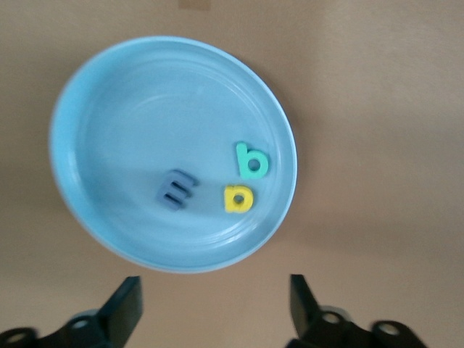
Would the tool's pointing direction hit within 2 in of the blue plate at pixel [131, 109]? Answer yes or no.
no
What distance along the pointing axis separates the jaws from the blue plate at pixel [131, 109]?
0.074 m
